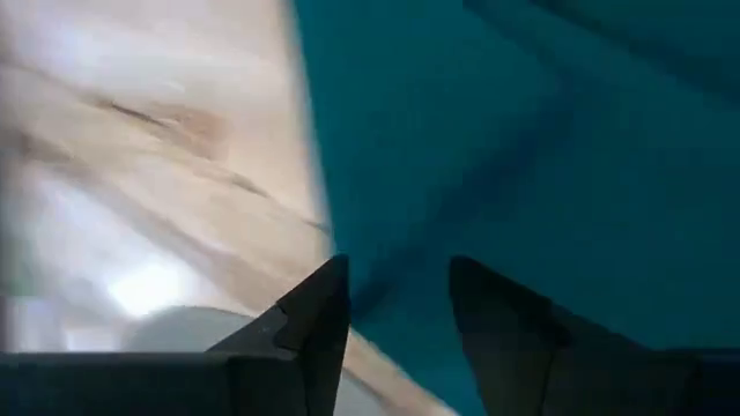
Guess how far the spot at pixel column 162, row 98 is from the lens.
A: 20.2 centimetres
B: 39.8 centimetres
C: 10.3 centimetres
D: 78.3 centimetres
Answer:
A: 20.2 centimetres
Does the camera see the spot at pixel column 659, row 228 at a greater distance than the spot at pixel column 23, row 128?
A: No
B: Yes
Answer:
A: No
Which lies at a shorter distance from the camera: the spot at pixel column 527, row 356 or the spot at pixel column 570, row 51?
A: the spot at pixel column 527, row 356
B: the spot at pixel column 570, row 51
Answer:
A: the spot at pixel column 527, row 356
